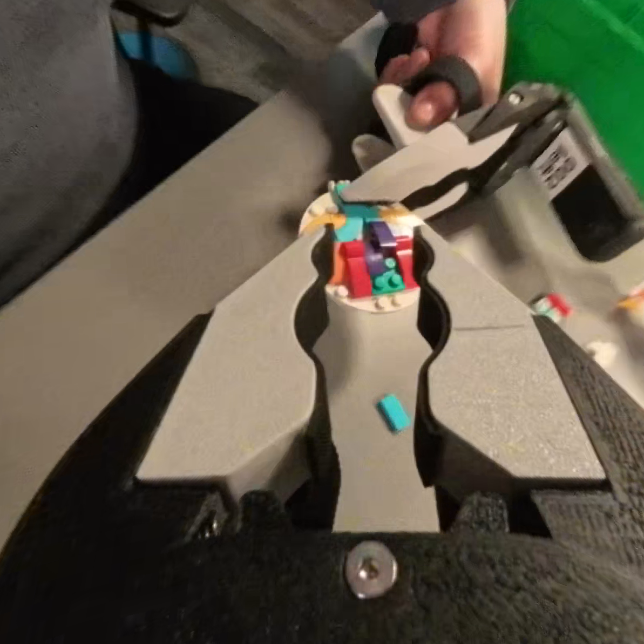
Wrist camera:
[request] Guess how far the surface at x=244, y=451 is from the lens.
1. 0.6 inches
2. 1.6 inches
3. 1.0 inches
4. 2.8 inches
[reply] 4
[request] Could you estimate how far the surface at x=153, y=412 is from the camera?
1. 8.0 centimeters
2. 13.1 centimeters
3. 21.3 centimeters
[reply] 1
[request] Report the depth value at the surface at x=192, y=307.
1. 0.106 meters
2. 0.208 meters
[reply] 2
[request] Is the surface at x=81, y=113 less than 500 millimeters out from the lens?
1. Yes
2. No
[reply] 1
